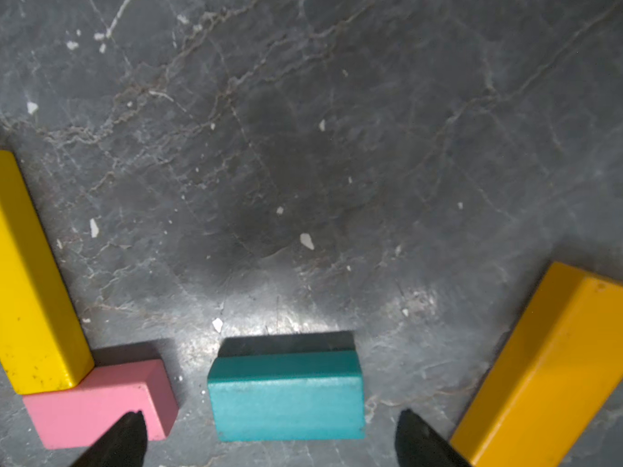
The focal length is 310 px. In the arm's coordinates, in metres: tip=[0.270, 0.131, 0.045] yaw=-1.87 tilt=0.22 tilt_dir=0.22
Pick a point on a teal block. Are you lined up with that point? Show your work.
Teal block: pixel (289, 396)
Going straight down, the gripper lands at: (286, 374)
Offset right in the picture ≈ 0.000 m
Offset up in the picture ≈ -0.008 m
Picture right, in the arm's axes = (cos(yaw), sin(yaw)) = (cos(-1.87), sin(-1.87)) = (-0.295, -0.956)
Picture up, in the arm's axes = (-sin(yaw), cos(yaw)) = (0.956, -0.295)
Move = offset right × picture right + offset up × picture up = 0.000 × (-0.295, -0.956) + (-0.008) × (0.956, -0.295) = (-0.008, 0.002) m
Target = tip + move = (0.270, 0.131) + (-0.008, 0.002) = (0.262, 0.133) m
Distance to move = √((-0.008)² + 0.002²) = 0.008 m
Lined up (within 0.02 m)? 0.008 < 0.02, so yes
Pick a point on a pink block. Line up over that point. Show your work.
Pink block: pixel (73, 415)
Going straight down, the gripper lands at: (286, 374)
Offset right in the picture ≈ -0.091 m
Offset up in the picture ≈ -0.026 m
Picture right, in the arm's axes = (cos(yaw), sin(yaw)) = (cos(-1.87), sin(-1.87)) = (-0.295, -0.956)
Picture up, in the arm's axes = (-sin(yaw), cos(yaw)) = (0.956, -0.295)
Move = offset right × picture right + offset up × picture up = -0.091 × (-0.295, -0.956) + (-0.026) × (0.956, -0.295) = (0.002, 0.095) m
Target = tip + move = (0.270, 0.131) + (0.002, 0.095) = (0.272, 0.226) m
Distance to move = √(0.002² + 0.095²) = 0.095 m
Already lined up (within 0.02 m)? 0.095 ≥ 0.02, so no
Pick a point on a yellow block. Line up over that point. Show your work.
Yellow block: pixel (587, 325)
Going straight down, the gripper lands at: (286, 374)
Offset right in the picture ≈ 0.098 m
Offset up in the picture ≈ 0.026 m
Picture right, in the arm's axes = (cos(yaw), sin(yaw)) = (cos(-1.87), sin(-1.87)) = (-0.295, -0.956)
Picture up, in the arm's axes = (-sin(yaw), cos(yaw)) = (0.956, -0.295)
Move = offset right × picture right + offset up × picture up = 0.098 × (-0.295, -0.956) + 0.026 × (0.956, -0.295) = (-0.004, -0.101) m
Target = tip + move = (0.270, 0.131) + (-0.004, -0.101) = (0.266, 0.030) m
Distance to move = √((-0.004)² + (-0.101)²) = 0.101 m
Already lined up (within 0.02 m)? 0.101 ≥ 0.02, so no
